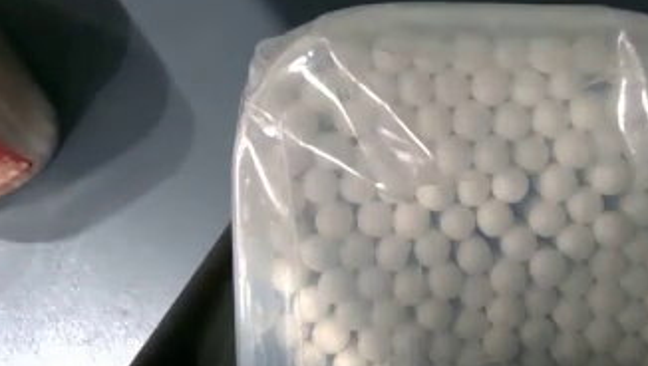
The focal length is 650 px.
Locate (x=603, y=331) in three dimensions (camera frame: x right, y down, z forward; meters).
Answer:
(0.035, 0.019, 0.078)

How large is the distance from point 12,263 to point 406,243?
0.479 ft

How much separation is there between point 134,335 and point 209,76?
0.255 ft

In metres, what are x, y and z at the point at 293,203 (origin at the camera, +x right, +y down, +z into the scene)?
(-0.004, 0.003, 0.080)

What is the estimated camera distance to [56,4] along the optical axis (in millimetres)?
210

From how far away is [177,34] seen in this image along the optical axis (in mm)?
206

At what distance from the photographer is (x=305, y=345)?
8.1cm

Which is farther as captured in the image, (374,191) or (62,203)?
(62,203)

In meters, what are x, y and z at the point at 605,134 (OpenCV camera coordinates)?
(0.034, -0.006, 0.077)

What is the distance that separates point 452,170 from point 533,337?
2.4cm

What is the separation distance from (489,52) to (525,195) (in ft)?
0.059

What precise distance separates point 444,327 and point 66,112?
0.509ft

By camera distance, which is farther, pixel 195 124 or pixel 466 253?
pixel 195 124

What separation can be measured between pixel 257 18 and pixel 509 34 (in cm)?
13.9

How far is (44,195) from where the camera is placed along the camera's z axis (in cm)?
19.4

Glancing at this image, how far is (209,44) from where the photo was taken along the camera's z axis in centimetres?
20.5

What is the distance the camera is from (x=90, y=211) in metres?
0.193

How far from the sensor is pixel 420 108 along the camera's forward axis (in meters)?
0.078

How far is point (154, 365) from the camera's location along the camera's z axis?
8.7cm

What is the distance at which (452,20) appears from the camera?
80 mm

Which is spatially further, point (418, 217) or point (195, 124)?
point (195, 124)
